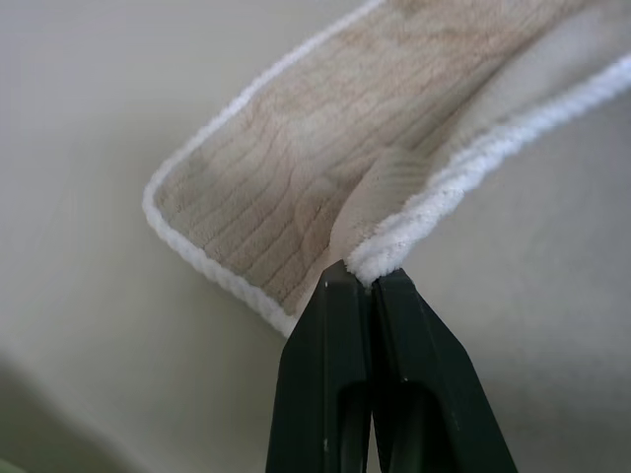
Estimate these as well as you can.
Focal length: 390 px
Query: I'd like to know the distance between the point at <290, 280> and the point at <253, 170>. I need it in cm.
Result: The point at <290, 280> and the point at <253, 170> are 4.8 cm apart.
Query: I'd like to know the distance between the point at <299, 349> and the point at <450, 344>. I need it in cm.
Result: The point at <299, 349> and the point at <450, 344> are 2.5 cm apart.
Query: I'd like to know the distance between the point at <375, 239> and the point at <404, 371>. I need it in cm.
Result: The point at <375, 239> and the point at <404, 371> are 3.0 cm apart.
Query: Is the gap between the camera and the point at <450, 344> smaller than 10 cm? Reply YES or NO.
Result: YES
Query: Would you say the point at <253, 170> is behind the point at <299, 349>, depth-wise, from the camera's view? Reply YES or NO.
Result: YES
Query: Along the viewing direction, how far away is the point at <290, 280>? I need it in cm.
Result: In camera coordinates, the point at <290, 280> has a depth of 11.9 cm.
Query: i need the depth for the point at <375, 239>
I need it in cm.
Result: The depth of the point at <375, 239> is 8.2 cm.
